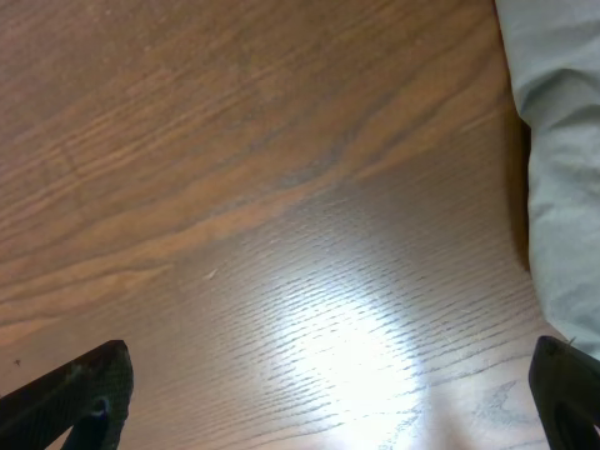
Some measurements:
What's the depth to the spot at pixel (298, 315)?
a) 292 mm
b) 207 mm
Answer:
a) 292 mm
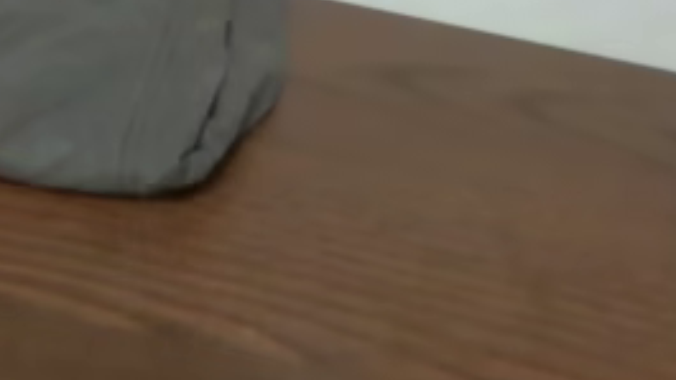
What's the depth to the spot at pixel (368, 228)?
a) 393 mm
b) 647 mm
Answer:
a) 393 mm
